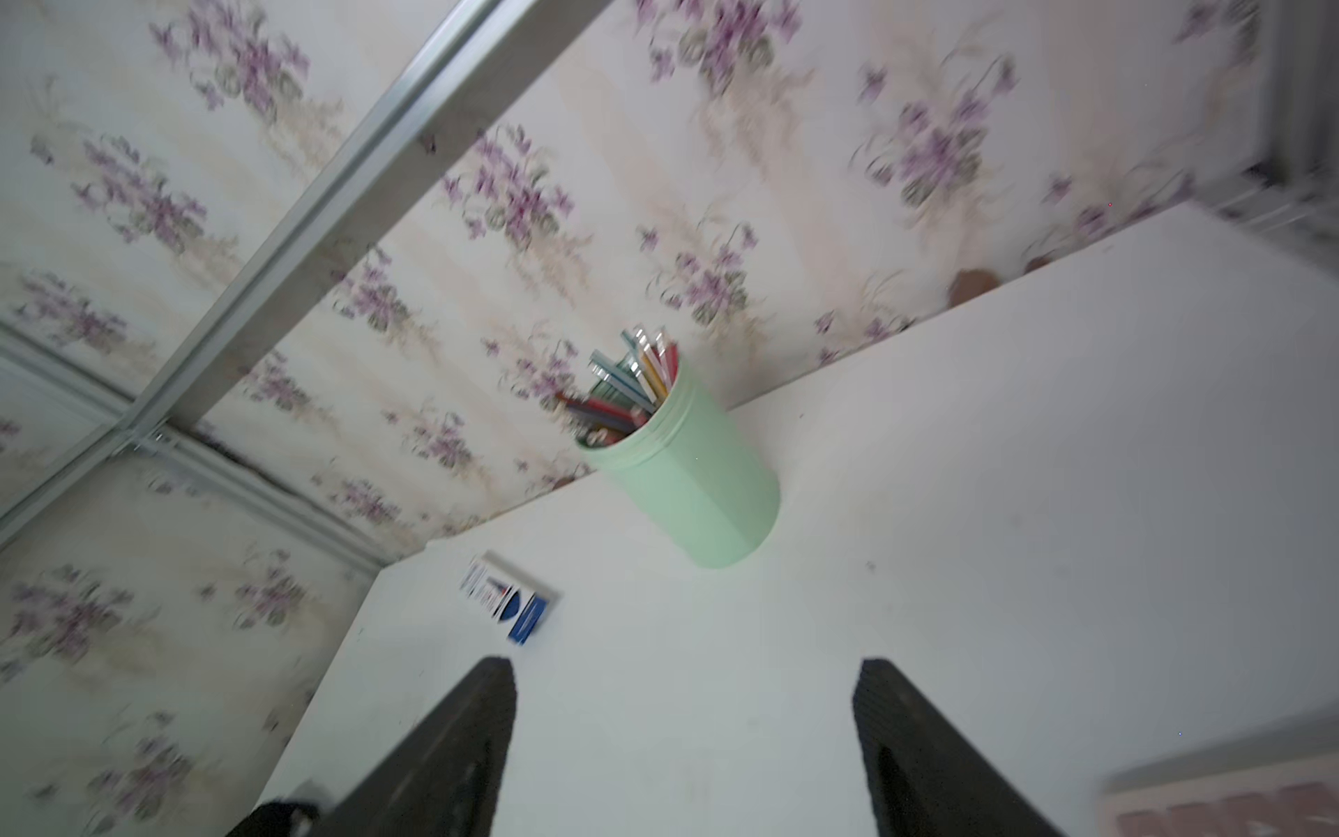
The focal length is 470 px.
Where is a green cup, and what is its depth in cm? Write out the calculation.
Location: (685, 466)
Opposite edges: (647, 516), (741, 435)
Apparent span = sqrt((741 - 647)^2 + (516 - 435)^2) = 124 px
Real span ≈ 9.4 cm
Distance from the camera = focal length * real span / apparent span = 470 * 9.4 / 124 = 35.6 cm
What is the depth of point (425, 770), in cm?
7.1
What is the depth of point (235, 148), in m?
0.44
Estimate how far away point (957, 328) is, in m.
0.41
